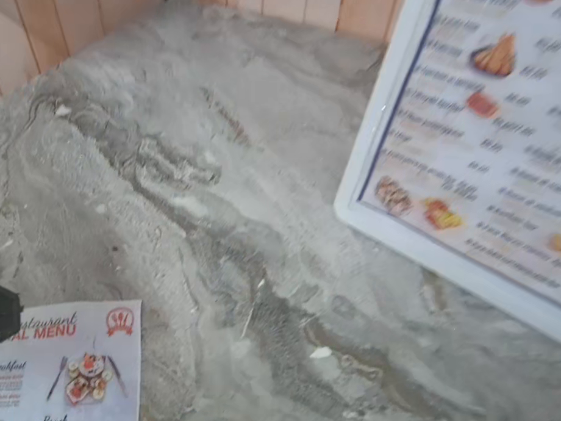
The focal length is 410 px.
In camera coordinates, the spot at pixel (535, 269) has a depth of 28.3 centimeters.
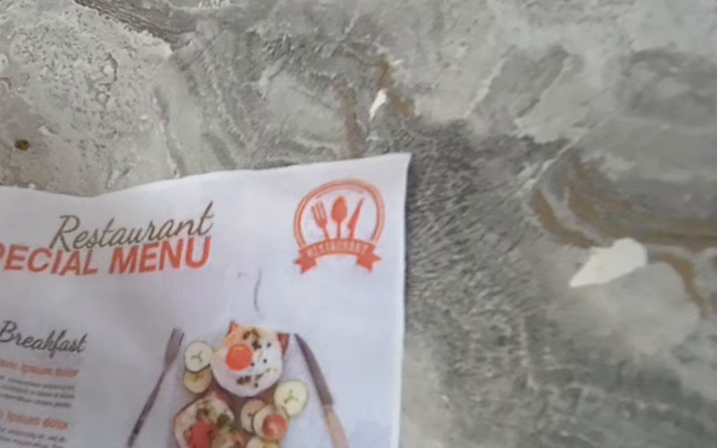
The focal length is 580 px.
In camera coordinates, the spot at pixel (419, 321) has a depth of 12.2 centimeters.
